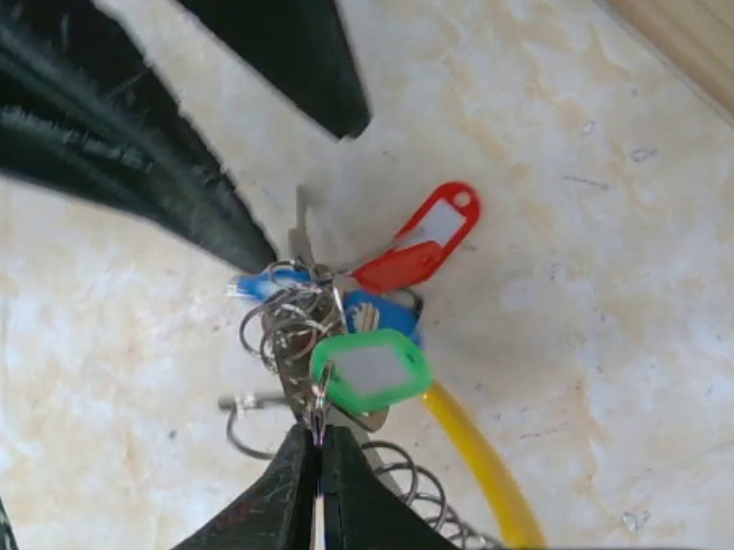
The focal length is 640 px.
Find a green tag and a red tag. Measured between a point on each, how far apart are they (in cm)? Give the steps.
Green tag: at (380, 370), depth ≈ 16.3 cm
Red tag: at (423, 244), depth ≈ 26.4 cm
Offset in the image plane ≈ 5.5 cm
Depth offset = 26.4 - 16.3 = 10.1 cm
Total distance = √(offset in the image plane² + depth offset²) = √(5.5² + 10.1²) = 11.5 cm
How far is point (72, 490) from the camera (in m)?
0.283
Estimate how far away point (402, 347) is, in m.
0.172
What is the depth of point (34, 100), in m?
0.115
